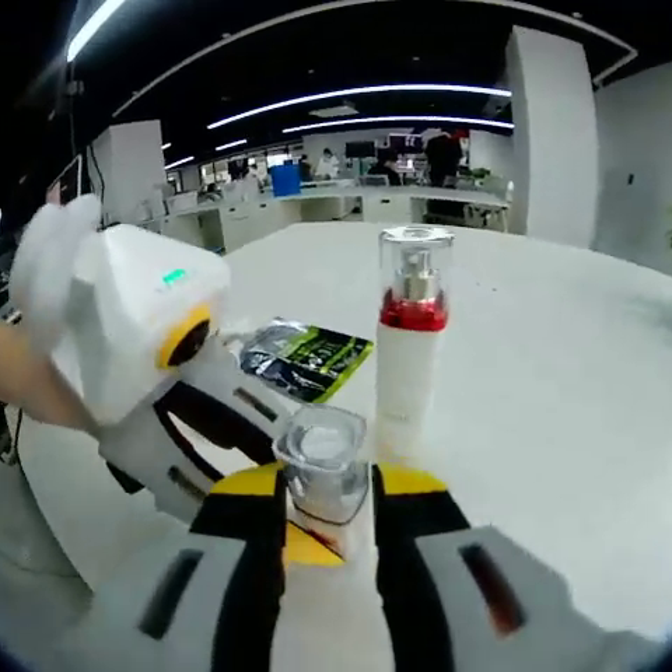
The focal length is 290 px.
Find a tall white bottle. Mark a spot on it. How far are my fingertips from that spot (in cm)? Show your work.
Where the fingertips would meet: pixel (355, 454), depth ≈ 12.8 cm
Tall white bottle: pixel (415, 252), depth ≈ 13.8 cm
Ahead = object depth - fingertip depth = 13.8 - 12.8 = 1.0 cm
Right of the fingertips ≈ 3.1 cm
Down from the fingertips ≈ -9.6 cm
Total distance = √(ahead² + right² + down²) = √(1.0² + 3.1² + (-9.6)²) = 10.1 cm
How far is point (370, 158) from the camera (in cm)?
439.2
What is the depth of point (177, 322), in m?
0.078
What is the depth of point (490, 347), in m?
0.317
